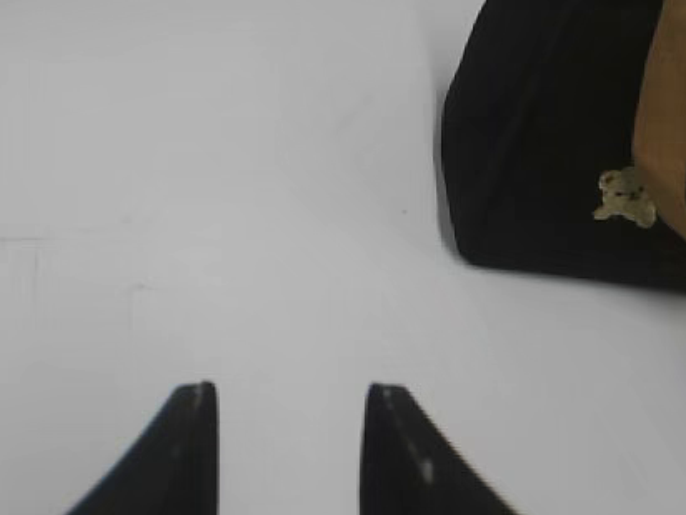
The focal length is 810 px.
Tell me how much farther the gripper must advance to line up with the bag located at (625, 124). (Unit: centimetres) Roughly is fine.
25

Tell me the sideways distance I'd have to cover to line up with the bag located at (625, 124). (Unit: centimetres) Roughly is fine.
right 15

